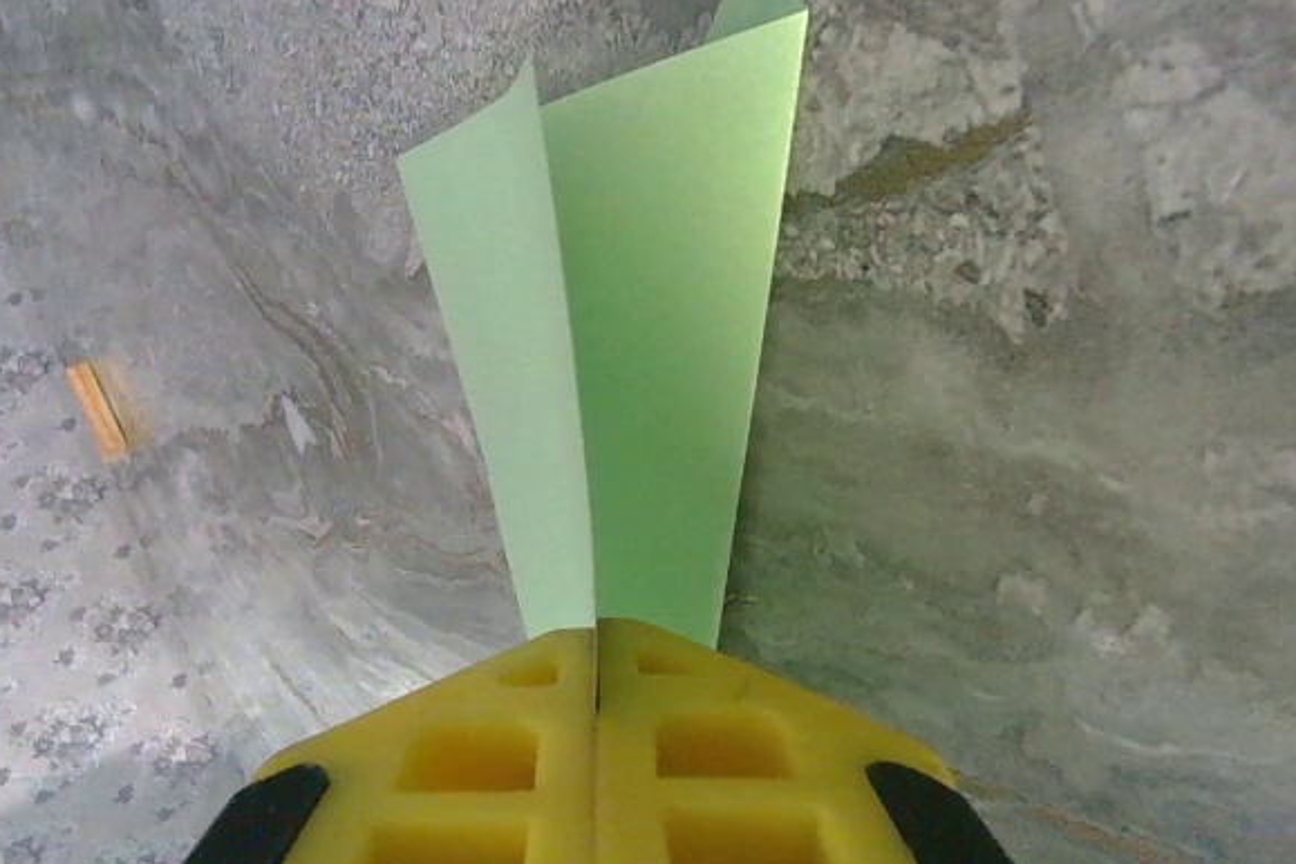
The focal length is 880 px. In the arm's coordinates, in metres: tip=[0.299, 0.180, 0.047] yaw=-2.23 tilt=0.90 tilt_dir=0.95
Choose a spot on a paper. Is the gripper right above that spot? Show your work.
Paper: pixel (596, 227)
Spot straight below the gripper: (793, 543)
Gap right in the picture ≈ -0.024 m
Gap up in the picture ≈ 0.038 m
Picture right, in the arm's axes = (cos(yaw), sin(yaw)) = (cos(-2.23), sin(-2.23)) = (-0.612, -0.790)
Picture up, in the arm's axes = (-sin(yaw), cos(yaw)) = (0.790, -0.612)
Move = gap right · picture right + gap up · picture up = -0.024 · (-0.612, -0.790) + 0.038 · (0.790, -0.612) = (0.045, -0.004) m
Goal = tip + move = (0.299, 0.180) + (0.045, -0.004) = (0.344, 0.176) m
Distance to move = √(0.045² + (-0.004)²) = 0.045 m
Lined up (within 0.02 m)? 0.045 ≥ 0.02, so no
